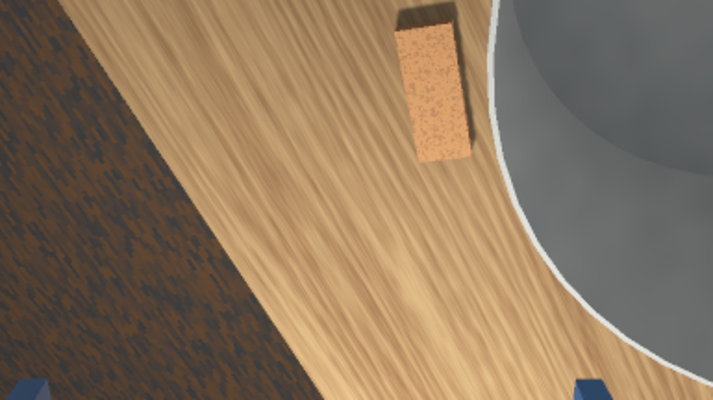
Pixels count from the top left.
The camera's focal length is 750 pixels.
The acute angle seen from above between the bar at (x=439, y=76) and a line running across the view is 78 degrees.
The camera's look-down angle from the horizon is 59 degrees.
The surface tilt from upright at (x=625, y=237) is 2 degrees.
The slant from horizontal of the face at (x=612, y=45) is 0 degrees.
